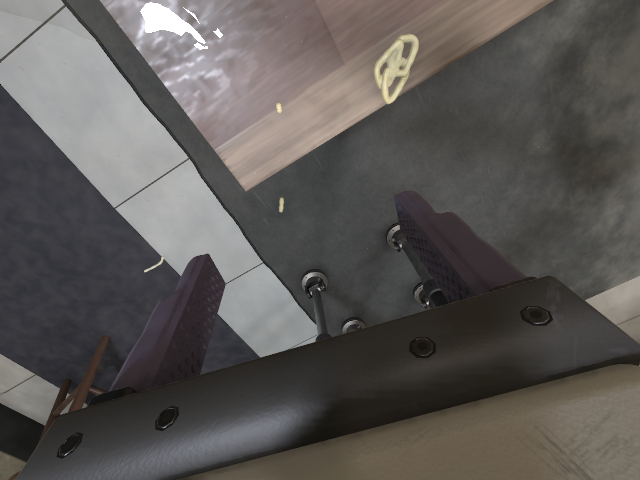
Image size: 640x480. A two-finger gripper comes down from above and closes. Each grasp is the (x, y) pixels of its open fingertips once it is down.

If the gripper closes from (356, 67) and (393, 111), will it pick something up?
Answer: No

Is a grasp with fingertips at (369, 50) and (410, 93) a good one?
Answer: Yes

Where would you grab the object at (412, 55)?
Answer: [[373, 44], [415, 87]]

